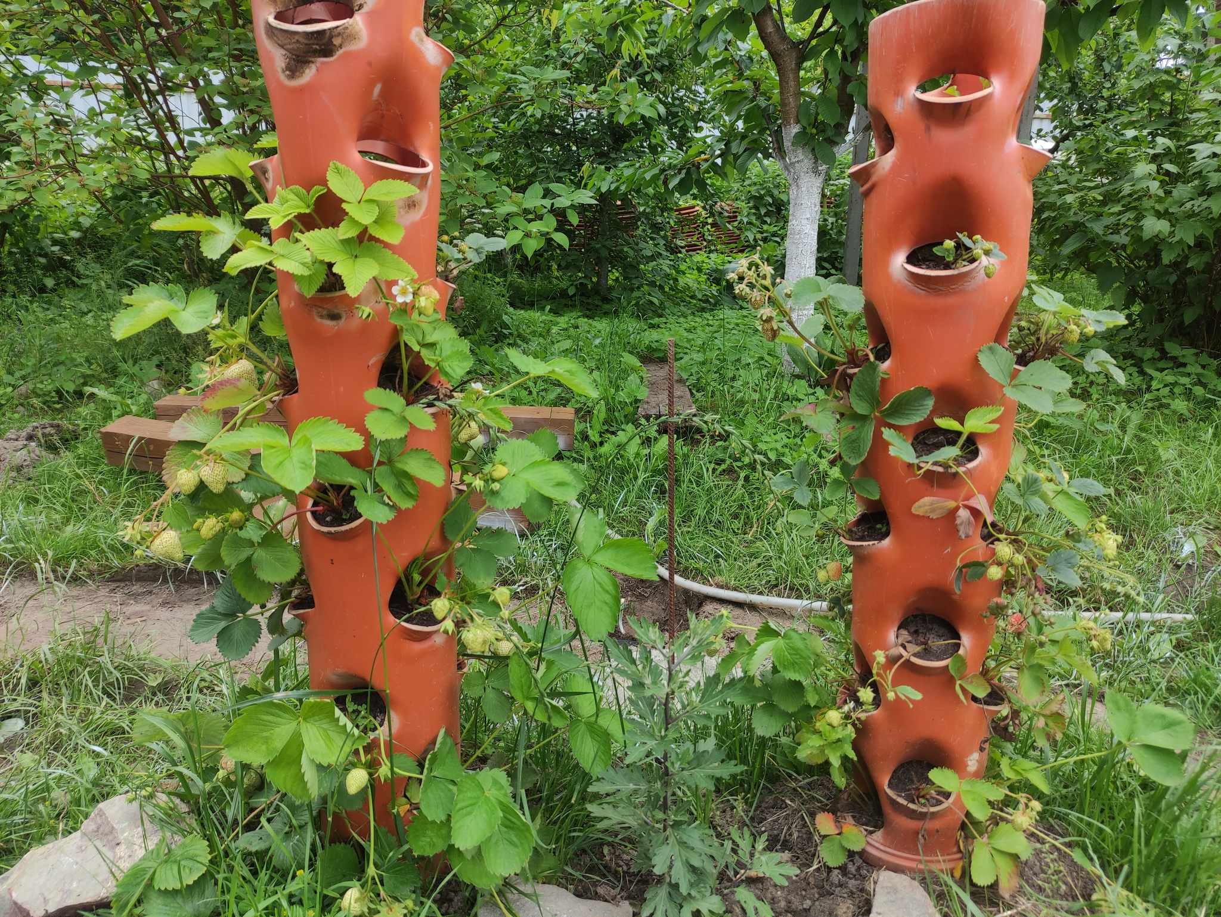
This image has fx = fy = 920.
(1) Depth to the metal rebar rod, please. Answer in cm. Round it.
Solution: It's roughly 110 cm from the lens.
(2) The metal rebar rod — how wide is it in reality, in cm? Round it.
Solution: Close to 1 cm.
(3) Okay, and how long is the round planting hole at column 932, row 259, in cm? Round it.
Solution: 9 cm end to end.
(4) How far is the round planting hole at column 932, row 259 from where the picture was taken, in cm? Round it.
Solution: The depth is 111 cm.
